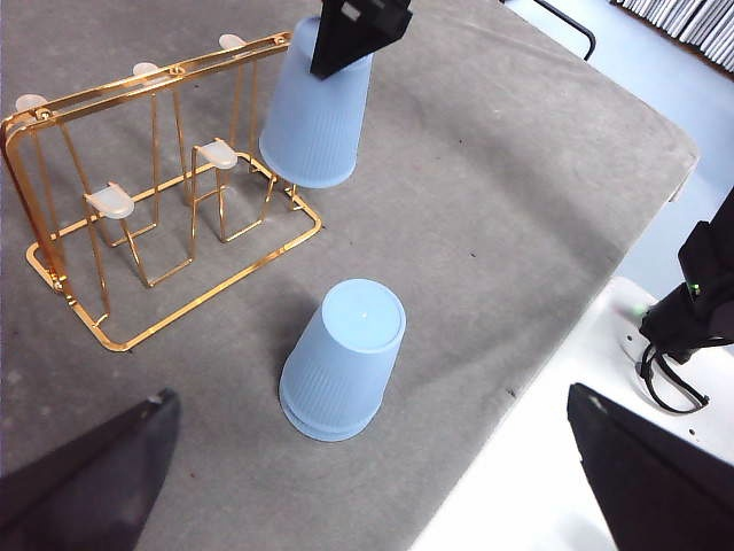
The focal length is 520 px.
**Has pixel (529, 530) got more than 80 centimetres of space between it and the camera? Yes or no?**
No.

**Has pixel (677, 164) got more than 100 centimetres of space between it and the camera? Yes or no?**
No.

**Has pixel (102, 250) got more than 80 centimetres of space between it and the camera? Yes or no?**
No.

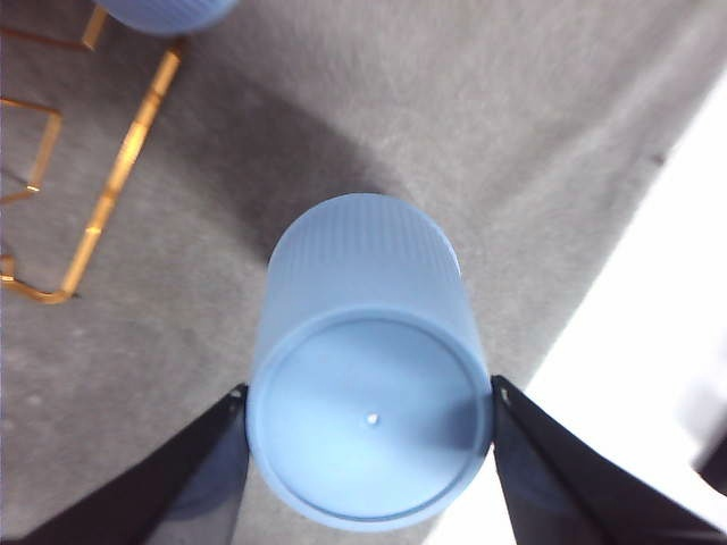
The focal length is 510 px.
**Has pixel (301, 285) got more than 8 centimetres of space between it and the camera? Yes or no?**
Yes.

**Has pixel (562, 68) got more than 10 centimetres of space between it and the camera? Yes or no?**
Yes.

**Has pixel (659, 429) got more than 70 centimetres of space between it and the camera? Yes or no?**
No.

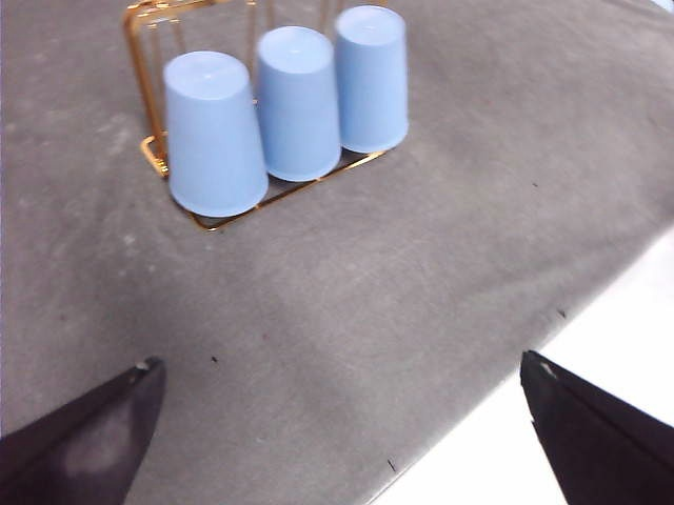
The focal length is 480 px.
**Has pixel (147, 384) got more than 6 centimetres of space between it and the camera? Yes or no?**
Yes.

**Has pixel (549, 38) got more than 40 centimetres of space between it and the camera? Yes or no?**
Yes.

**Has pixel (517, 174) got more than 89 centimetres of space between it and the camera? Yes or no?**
No.

